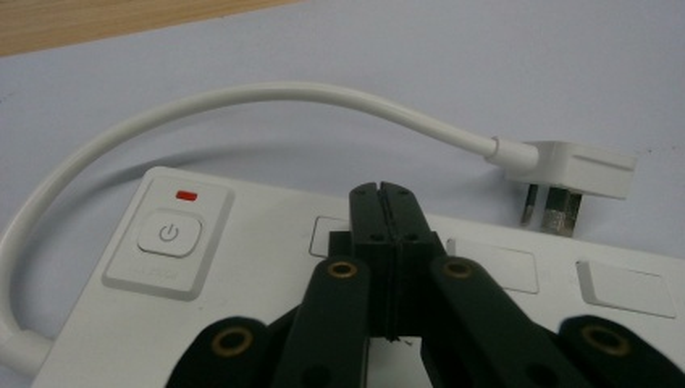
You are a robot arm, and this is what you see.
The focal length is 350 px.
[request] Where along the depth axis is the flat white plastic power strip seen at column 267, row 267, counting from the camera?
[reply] 108 mm.
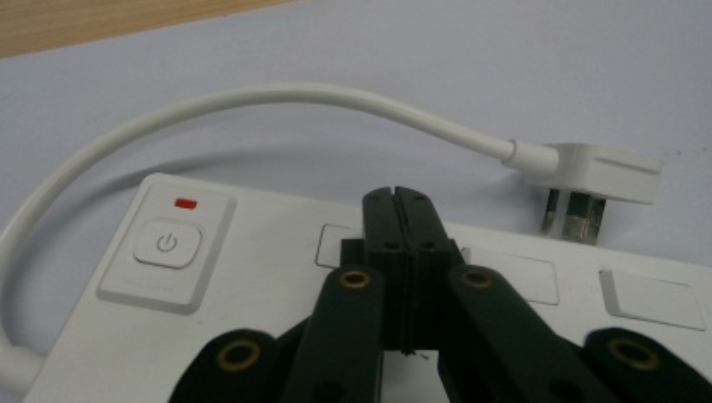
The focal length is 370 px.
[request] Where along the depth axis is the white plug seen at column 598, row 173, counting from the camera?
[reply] 125 mm.
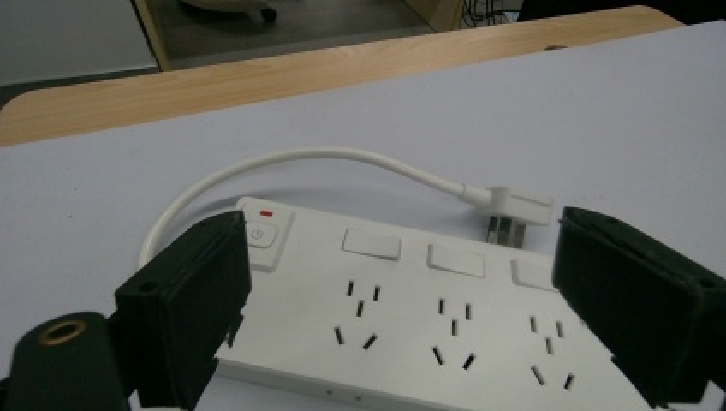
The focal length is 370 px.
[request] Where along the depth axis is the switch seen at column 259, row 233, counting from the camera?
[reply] 189 mm.
